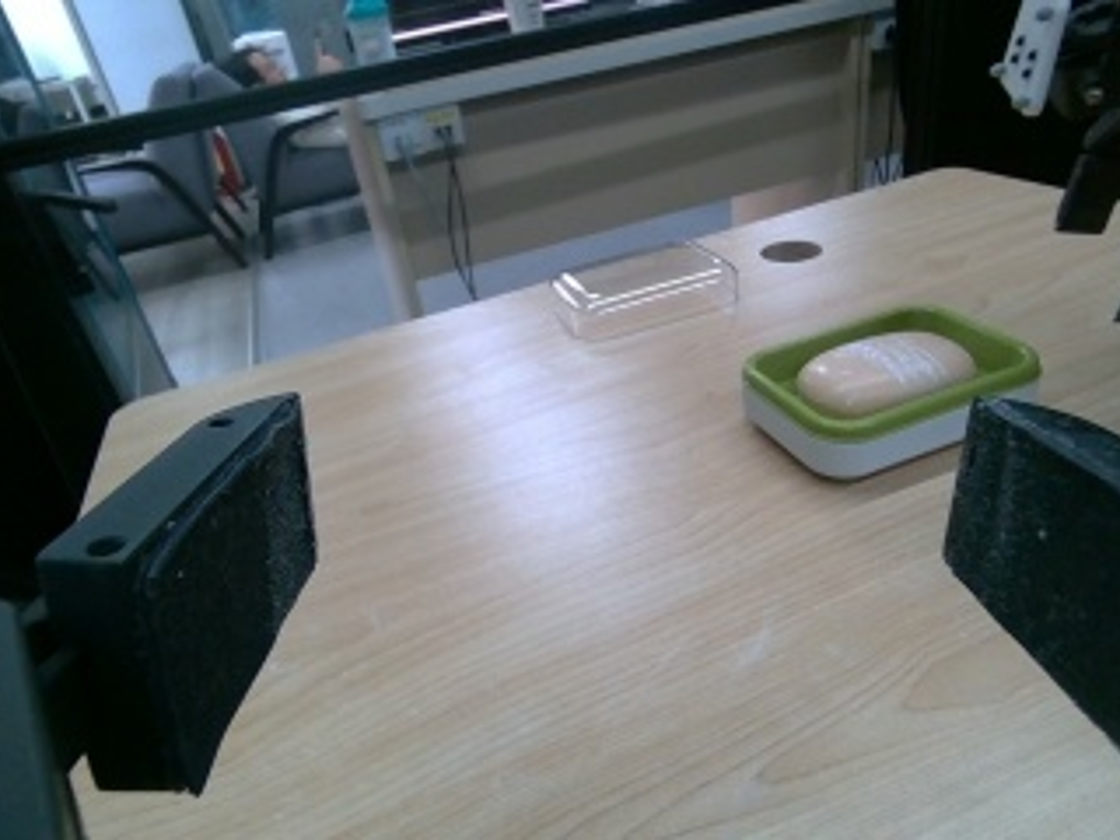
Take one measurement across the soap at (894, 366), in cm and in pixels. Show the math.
Real size ≈ 8.5 cm
Opposite edges: (805, 396), (958, 345)
Size in the image = sqrt((958 - 805)^2 + (396 - 345)^2) = 161 px
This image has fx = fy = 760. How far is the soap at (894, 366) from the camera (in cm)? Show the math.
Depth = focal length * real size / size in the image = 760 * 8.5 / 161 = 40.1 cm
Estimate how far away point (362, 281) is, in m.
2.623
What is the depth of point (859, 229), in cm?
64.1
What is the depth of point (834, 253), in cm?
60.3
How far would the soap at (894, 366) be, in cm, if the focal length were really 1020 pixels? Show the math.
Depth = focal length * real size / size in the image = 1020 * 8.5 / 161 = 53.9 cm
